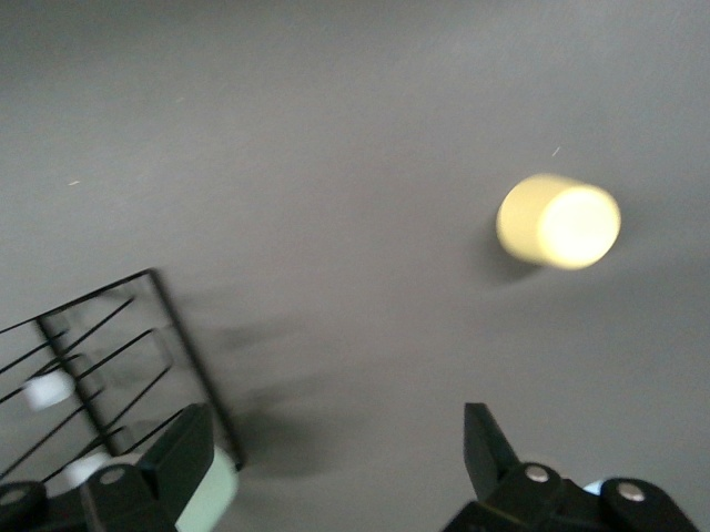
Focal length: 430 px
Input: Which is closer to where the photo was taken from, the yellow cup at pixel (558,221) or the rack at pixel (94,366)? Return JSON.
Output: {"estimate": "yellow cup"}
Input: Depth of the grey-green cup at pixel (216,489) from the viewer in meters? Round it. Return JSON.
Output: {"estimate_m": 0.34}
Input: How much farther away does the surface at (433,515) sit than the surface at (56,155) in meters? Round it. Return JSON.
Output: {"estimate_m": 0.06}
